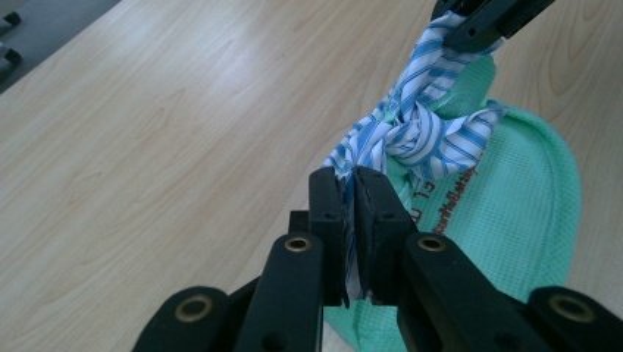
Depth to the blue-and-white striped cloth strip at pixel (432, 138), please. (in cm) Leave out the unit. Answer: 13.3
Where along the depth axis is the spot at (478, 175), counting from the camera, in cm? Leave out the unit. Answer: 20.1
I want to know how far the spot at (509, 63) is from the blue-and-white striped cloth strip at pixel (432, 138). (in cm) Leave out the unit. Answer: 16.8
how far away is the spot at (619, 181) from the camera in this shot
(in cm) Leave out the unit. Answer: 19.0
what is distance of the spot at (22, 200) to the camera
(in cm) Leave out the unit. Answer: 25.5
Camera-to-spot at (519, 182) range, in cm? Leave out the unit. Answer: 19.4
